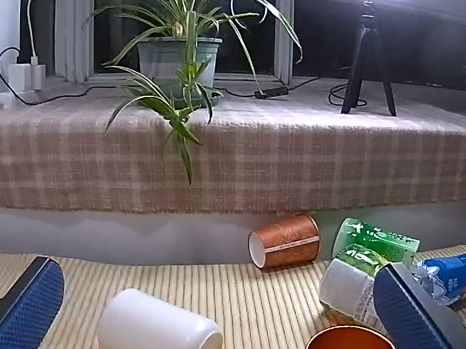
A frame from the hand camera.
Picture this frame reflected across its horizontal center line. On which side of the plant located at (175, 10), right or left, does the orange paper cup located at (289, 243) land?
Right.
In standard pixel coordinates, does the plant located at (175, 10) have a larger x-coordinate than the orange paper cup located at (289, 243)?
No.
